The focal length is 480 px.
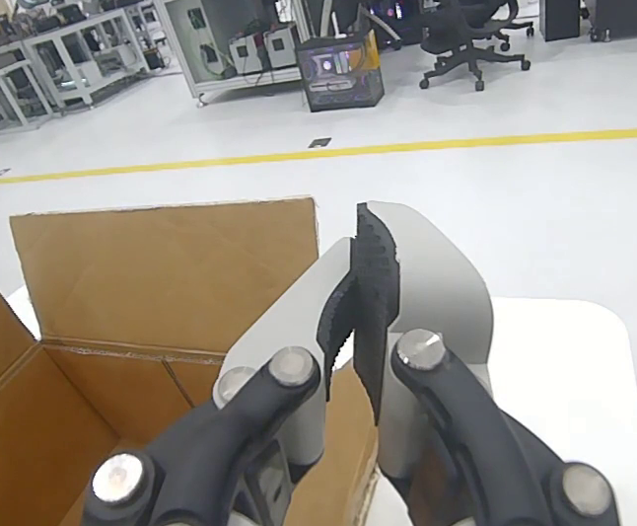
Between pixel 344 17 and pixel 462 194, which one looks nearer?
pixel 462 194

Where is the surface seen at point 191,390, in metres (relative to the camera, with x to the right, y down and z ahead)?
(-0.108, 0.110, 0.414)

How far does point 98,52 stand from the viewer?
5029mm

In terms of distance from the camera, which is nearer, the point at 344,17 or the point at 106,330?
the point at 106,330

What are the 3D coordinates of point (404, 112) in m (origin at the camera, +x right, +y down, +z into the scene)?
(0.507, -0.898, 2.786)

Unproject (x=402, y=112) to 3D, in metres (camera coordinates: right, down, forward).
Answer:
(0.496, -0.893, 2.793)

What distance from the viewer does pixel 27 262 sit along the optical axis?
0.45m

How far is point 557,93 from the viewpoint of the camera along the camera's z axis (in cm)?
249.6

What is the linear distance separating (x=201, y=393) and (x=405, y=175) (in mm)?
1902

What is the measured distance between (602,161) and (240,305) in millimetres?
2009

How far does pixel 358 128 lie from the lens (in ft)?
9.06

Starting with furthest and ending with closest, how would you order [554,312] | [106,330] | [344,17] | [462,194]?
[344,17], [462,194], [554,312], [106,330]

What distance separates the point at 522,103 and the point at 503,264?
1.42 meters

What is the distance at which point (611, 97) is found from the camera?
7.531 ft

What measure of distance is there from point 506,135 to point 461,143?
0.744ft

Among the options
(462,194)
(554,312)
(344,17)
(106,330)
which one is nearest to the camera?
(106,330)

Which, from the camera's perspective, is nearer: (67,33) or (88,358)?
(88,358)

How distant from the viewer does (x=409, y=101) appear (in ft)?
9.58

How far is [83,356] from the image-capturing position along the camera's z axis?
44.6cm

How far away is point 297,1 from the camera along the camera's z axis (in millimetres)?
3157

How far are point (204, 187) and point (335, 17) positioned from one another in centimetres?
156.0

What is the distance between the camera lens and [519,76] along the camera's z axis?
110.60 inches

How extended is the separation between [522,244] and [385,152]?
1.05 metres
